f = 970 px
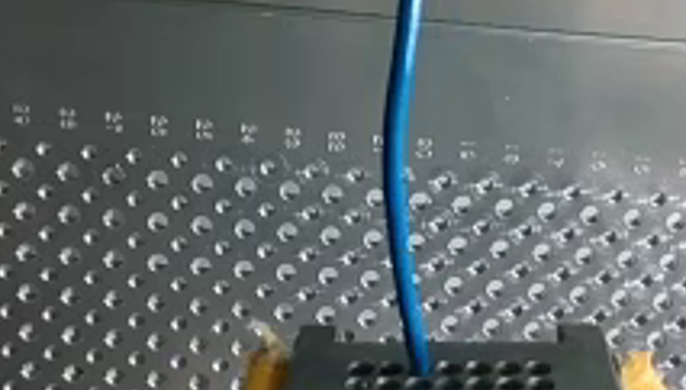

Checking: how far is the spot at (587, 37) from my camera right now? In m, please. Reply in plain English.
The spot at (587, 37) appears at a camera distance of 0.422m.
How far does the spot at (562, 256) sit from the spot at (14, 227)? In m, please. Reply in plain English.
The real-world distance between the spot at (14, 227) and the spot at (562, 256) is approximately 0.254m.
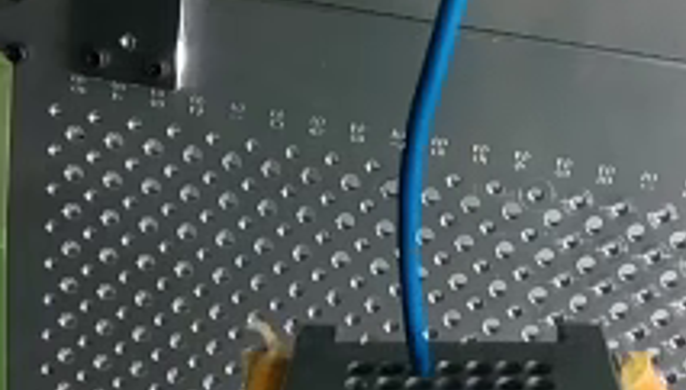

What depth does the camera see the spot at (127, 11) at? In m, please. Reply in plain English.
Along the camera's viewing axis, the spot at (127, 11) is 0.476m out.
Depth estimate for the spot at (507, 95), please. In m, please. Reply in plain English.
From where the picture was taken, the spot at (507, 95) is about 0.448m away.
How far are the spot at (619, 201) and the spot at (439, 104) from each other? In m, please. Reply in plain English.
The real-world distance between the spot at (619, 201) and the spot at (439, 104) is approximately 0.097m.
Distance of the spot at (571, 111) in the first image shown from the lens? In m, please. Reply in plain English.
The spot at (571, 111) in the first image shown sits 0.430m from the camera.
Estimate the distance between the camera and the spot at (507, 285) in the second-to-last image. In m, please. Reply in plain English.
The z-distance from the camera to the spot at (507, 285) in the second-to-last image is 0.453m.
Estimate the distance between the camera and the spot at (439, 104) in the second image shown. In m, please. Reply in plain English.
The spot at (439, 104) in the second image shown sits 0.456m from the camera.
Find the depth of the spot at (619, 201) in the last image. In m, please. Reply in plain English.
From where the picture was taken, the spot at (619, 201) in the last image is about 0.448m away.
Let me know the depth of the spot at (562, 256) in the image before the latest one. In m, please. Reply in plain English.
The depth at the spot at (562, 256) in the image before the latest one is 0.447m.
